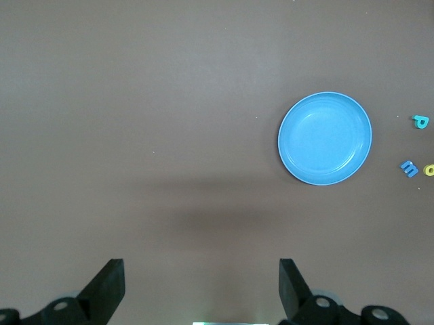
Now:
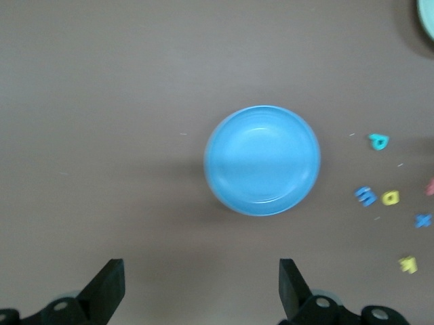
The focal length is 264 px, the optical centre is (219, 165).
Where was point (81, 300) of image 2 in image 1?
on the gripper
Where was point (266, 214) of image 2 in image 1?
[327, 183]
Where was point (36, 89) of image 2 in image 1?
[136, 82]
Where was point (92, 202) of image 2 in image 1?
[178, 176]
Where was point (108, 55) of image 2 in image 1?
[197, 52]
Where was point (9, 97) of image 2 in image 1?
[114, 88]
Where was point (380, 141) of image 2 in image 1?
[422, 121]
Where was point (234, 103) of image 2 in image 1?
[300, 91]
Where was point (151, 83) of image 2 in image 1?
[232, 75]
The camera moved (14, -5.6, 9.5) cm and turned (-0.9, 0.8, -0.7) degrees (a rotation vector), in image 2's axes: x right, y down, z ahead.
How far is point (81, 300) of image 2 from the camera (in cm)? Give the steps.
In image 1: it moves with the camera, so can't triangulate
Estimated depth ≈ 11.3 cm
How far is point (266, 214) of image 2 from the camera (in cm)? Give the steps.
In image 1: (327, 183)
Lens distortion: small
With the camera's turn undone = (327, 183) rotated by (0.9, -0.8, 0.7) degrees = (322, 180)
Disparity in x = 322 − 266 = 56 px
Pixels from centre = 322 − 219 = 103 px
Depth = (focal length × move right − pixels from centre × move ahead) / disparity = (264 × 14 − 103 × 9.5) / 56 = (3696 − 978.5) / 56 = 2717.5 / 56 = 48.5 cm
